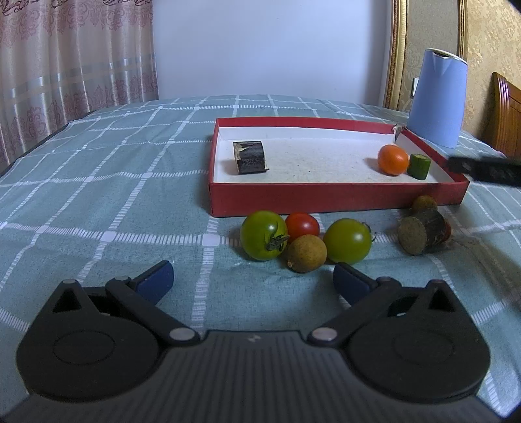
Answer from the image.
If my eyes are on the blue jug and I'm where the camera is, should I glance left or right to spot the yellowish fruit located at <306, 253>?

left

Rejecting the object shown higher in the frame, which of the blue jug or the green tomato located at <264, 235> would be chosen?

the green tomato

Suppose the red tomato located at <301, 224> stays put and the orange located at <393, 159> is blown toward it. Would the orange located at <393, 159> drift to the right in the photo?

no

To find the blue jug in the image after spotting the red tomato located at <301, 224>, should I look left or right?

right

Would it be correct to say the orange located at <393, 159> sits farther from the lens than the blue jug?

no

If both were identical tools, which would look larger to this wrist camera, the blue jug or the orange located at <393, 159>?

the orange

